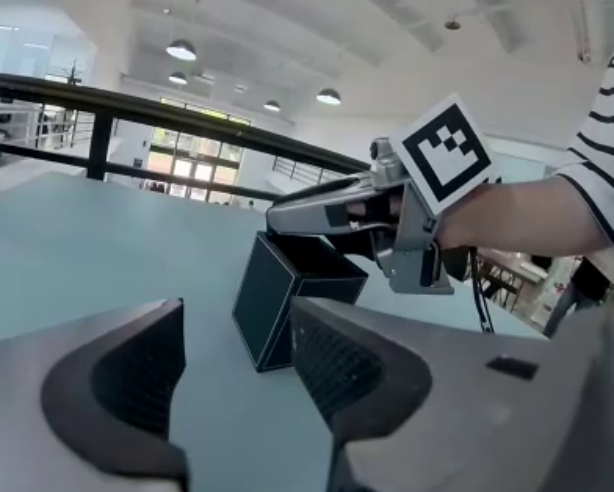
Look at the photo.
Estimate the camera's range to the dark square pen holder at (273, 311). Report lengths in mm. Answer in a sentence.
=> The camera is 227 millimetres from the dark square pen holder at (273, 311).
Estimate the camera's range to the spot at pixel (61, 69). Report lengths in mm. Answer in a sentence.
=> The camera is 2204 millimetres from the spot at pixel (61, 69).
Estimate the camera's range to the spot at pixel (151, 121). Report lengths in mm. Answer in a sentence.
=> The camera is 548 millimetres from the spot at pixel (151, 121).
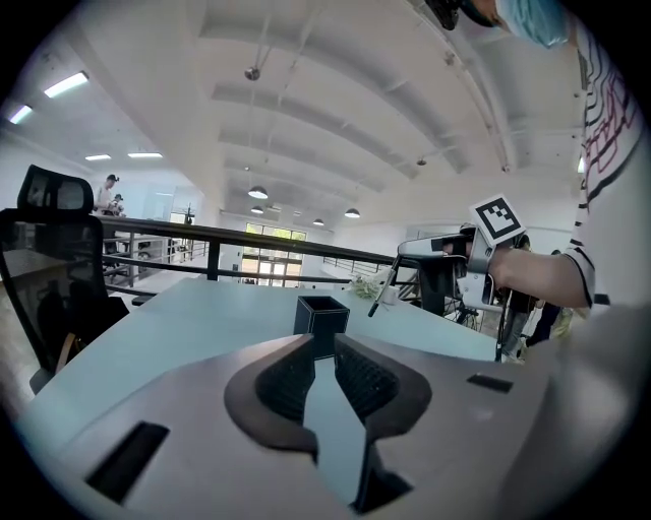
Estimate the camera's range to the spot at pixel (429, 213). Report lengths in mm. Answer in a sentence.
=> The camera is 4543 millimetres from the spot at pixel (429, 213).
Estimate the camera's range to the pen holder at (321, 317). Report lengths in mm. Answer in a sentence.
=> The camera is 287 millimetres from the pen holder at (321, 317).
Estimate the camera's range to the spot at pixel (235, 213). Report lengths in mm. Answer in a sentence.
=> The camera is 6154 millimetres from the spot at pixel (235, 213).
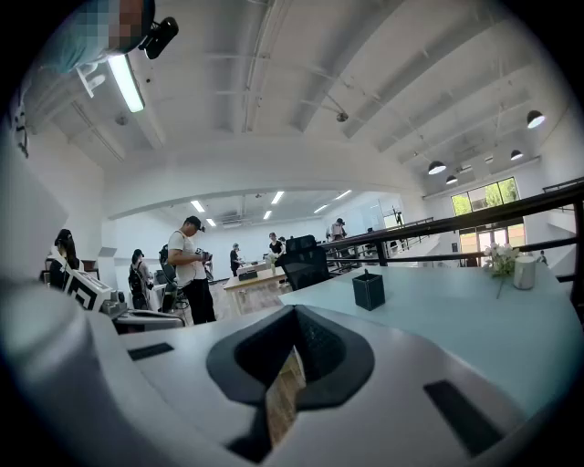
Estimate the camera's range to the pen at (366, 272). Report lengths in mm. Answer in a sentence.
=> The camera is 561 millimetres from the pen at (366, 272).
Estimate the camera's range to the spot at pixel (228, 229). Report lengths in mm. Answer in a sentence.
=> The camera is 5389 millimetres from the spot at pixel (228, 229).
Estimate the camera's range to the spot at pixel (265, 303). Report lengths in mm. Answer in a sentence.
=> The camera is 2894 millimetres from the spot at pixel (265, 303).
